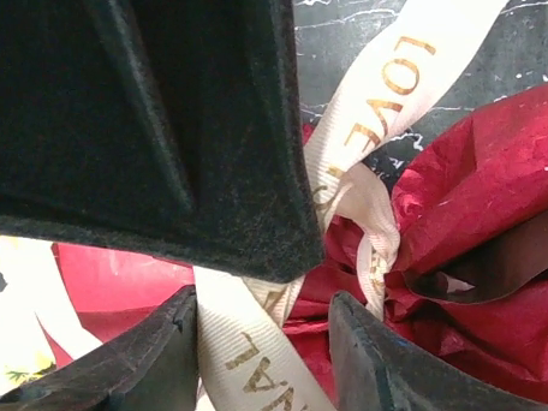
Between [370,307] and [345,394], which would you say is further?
[370,307]

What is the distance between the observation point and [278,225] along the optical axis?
0.106 metres

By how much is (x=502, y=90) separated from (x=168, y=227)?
0.513 ft

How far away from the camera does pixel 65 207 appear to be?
0.261 feet

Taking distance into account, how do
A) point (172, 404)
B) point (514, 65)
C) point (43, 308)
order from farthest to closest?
point (43, 308), point (514, 65), point (172, 404)

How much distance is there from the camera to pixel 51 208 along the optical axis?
0.078 metres

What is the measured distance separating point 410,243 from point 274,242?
61 millimetres

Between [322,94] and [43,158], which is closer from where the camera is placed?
[43,158]

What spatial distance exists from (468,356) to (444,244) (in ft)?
0.131

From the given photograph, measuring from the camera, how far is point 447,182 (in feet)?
0.503

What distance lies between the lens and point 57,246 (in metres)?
0.215

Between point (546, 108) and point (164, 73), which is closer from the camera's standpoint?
point (164, 73)

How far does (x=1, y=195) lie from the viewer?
2.87 inches

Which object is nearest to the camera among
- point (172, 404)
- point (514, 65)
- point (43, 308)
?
point (172, 404)

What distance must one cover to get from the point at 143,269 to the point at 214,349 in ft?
0.286

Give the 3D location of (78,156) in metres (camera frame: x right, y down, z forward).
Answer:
(-0.029, -0.007, 0.077)

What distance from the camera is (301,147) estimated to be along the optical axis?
3.84 inches

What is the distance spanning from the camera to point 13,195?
7.4 centimetres

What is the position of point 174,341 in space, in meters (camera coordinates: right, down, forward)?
(-0.020, 0.027, 0.102)

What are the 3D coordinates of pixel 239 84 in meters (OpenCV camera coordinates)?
(-0.006, -0.020, 0.087)

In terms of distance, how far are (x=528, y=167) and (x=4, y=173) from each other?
10.9 centimetres

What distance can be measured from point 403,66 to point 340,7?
13.5 cm

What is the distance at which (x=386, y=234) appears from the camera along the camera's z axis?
0.152 m
